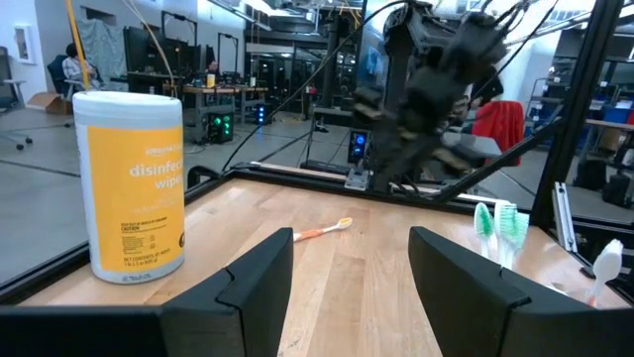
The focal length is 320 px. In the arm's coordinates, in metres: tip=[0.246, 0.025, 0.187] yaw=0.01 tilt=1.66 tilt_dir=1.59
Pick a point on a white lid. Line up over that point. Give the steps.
White lid: at (124, 105)
Where the gripper would land: below the picture
Offset right in the picture ≈ -0.209 m
Offset up in the picture ≈ 0.224 m
Picture right, in the arm's axes = (cos(yaw), sin(yaw)) = (cos(0.01), sin(0.01)) = (1.000, 0.010)
Picture up, in the arm's axes = (-sin(yaw), cos(yaw)) = (-0.010, 1.000)
Move = offset right × picture right + offset up × picture up = -0.209 × (1.000, 0.010) + 0.224 × (-0.010, 1.000) = (-0.211, 0.222) m
Target = tip + move = (0.246, 0.025) + (-0.211, 0.222) = (0.035, 0.247) m
Length of the move = √((-0.211)² + 0.222²) = 0.306 m
Lined up before the move (within 0.02 m)? 0.306 ≥ 0.02, so no
